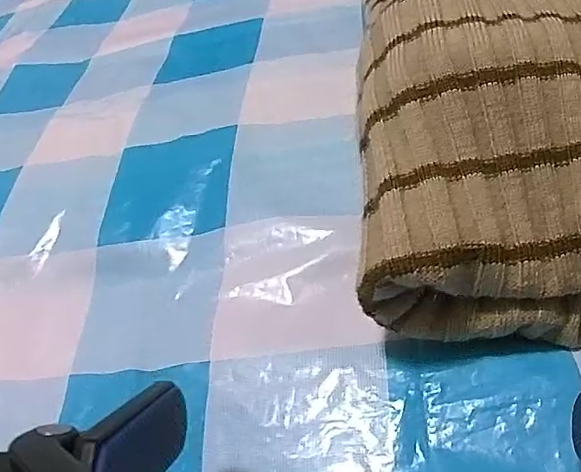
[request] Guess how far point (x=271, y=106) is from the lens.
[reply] I'd estimate 11.4 inches.
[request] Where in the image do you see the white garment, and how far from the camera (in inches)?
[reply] I don't see any white garment in this image.
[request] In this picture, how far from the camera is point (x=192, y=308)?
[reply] Point (x=192, y=308) sits about 8.7 inches away.
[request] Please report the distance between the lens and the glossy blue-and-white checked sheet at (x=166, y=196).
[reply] Somewhere near 10.2 inches.
